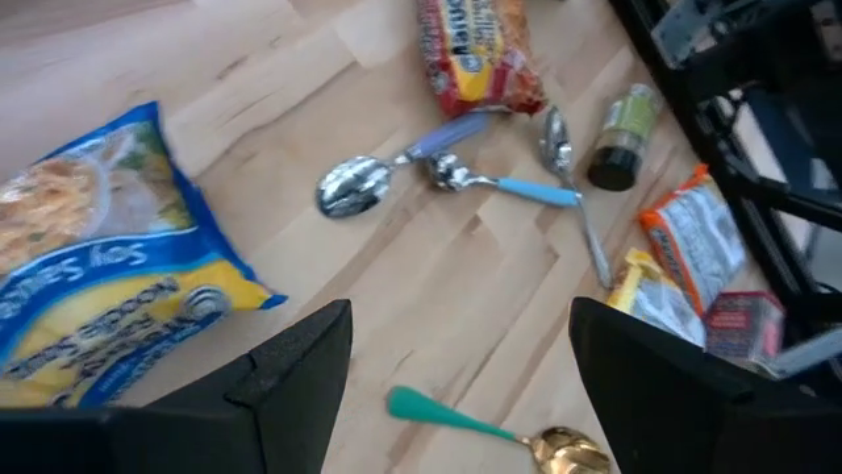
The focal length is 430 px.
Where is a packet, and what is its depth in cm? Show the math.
Position in the image: (124, 270)
Endpoints: (35, 164), (150, 365)
Size in pixels = sqrt((150 - 35)^2 + (365 - 164)^2) = 232 px
Actual size: about 10.4 cm
Depth = focal length * actual size / size in pixels = 430 * 10.4 / 232 = 19.3 cm
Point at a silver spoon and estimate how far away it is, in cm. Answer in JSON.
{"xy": [451, 175], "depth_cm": 31.7}
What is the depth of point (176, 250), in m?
0.194
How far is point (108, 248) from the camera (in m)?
0.178
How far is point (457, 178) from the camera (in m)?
0.321
